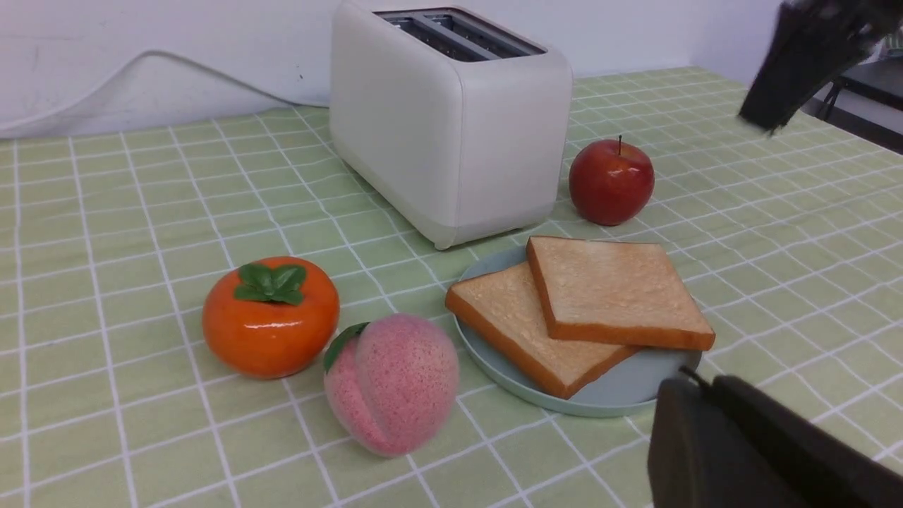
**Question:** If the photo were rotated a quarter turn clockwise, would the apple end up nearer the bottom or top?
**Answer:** bottom

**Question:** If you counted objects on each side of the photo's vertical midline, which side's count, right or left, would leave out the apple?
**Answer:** left

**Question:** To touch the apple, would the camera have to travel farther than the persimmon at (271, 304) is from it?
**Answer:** yes

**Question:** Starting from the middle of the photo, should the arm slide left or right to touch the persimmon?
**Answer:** left

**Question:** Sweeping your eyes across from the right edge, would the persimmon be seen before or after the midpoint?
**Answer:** after

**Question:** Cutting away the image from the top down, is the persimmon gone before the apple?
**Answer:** no

